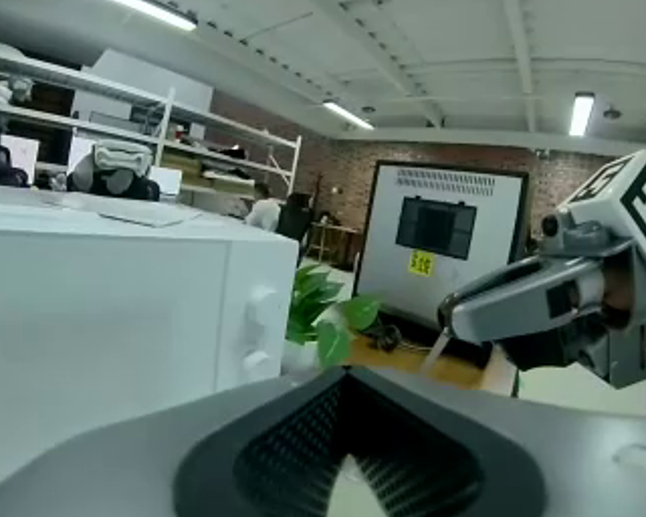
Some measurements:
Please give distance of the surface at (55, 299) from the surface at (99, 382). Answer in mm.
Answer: 79
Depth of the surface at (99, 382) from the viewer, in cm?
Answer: 21.1
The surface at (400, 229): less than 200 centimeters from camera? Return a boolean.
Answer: True
